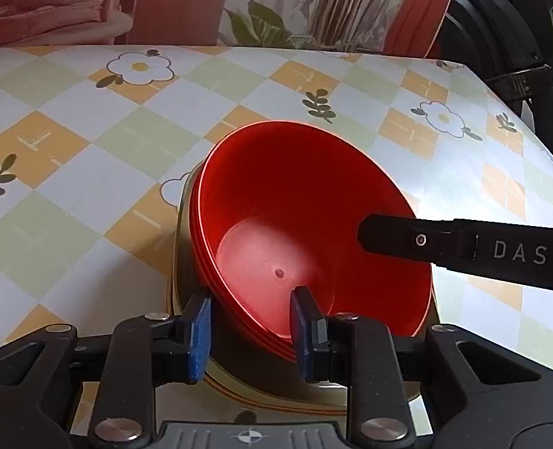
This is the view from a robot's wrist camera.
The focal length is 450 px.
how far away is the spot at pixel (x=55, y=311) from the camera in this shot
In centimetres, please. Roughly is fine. 22 cm.
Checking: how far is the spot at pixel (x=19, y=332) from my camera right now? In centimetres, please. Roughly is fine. It's 20 cm away.
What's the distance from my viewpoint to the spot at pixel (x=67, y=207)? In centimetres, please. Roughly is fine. The camera is 26 cm from the spot at pixel (x=67, y=207).
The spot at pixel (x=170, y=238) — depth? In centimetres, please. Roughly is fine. That's 27 cm.
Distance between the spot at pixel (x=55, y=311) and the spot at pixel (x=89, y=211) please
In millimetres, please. ~70 mm
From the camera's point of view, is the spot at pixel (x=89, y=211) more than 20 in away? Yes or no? No.
